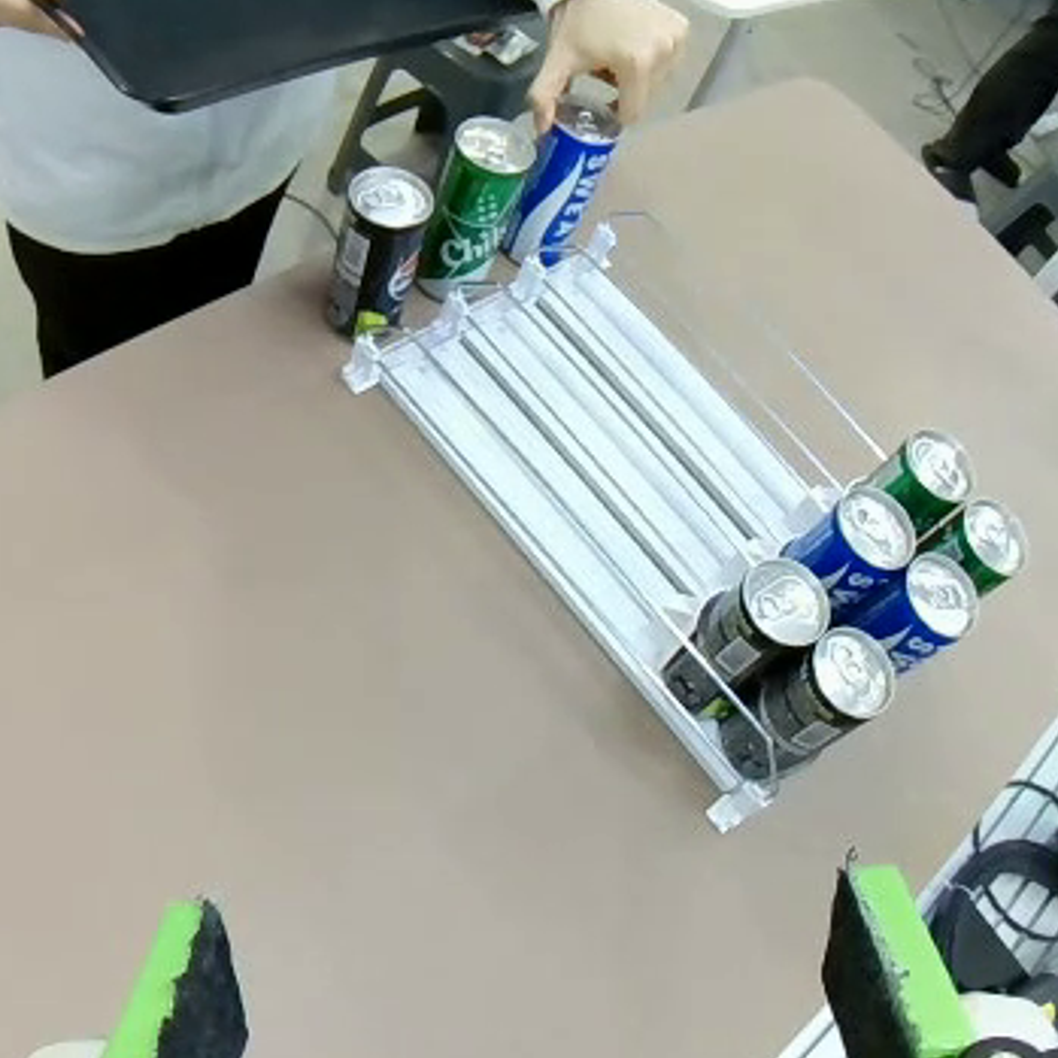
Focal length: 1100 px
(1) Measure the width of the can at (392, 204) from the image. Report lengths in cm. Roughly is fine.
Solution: About 5 cm.
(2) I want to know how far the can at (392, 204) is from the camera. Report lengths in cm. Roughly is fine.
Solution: About 63 cm.
